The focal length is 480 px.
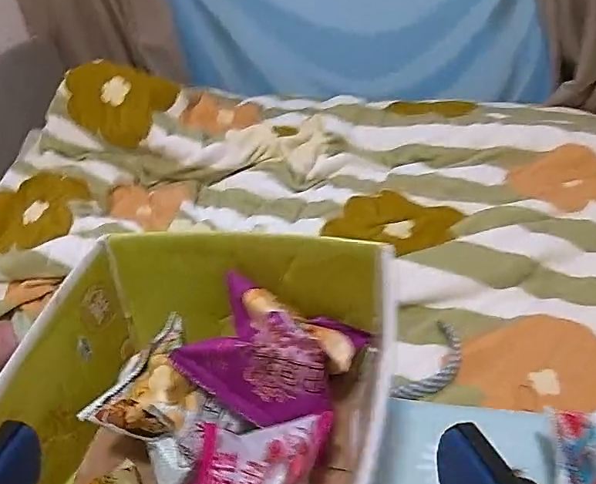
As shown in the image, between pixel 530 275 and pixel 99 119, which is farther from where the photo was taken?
pixel 99 119

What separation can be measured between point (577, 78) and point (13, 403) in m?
1.392

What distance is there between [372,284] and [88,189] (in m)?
0.885

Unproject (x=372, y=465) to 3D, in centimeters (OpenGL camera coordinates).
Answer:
(4.0, -11.1, -21.9)

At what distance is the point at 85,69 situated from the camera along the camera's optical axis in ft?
3.651

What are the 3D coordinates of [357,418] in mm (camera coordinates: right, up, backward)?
(50, -139, -360)

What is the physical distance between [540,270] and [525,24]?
953mm

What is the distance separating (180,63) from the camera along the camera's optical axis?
146.0cm

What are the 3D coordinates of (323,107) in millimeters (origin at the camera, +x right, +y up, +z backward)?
(77, 376, -1290)

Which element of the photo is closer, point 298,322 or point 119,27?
point 298,322

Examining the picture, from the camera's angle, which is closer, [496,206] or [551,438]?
[551,438]

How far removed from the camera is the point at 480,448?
9.7 centimetres

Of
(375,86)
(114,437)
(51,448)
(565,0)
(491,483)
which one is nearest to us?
(491,483)

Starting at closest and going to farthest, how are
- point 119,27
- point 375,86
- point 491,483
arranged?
1. point 491,483
2. point 119,27
3. point 375,86

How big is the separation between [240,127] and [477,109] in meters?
0.607

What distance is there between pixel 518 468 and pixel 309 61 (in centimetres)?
143.5

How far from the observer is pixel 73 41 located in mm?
1395

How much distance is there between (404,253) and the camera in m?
0.786

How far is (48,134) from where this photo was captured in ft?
3.758

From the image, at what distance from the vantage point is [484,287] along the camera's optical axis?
703 mm

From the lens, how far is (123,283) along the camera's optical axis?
41.7 centimetres

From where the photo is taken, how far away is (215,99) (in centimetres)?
124.8

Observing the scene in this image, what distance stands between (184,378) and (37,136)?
120.9cm
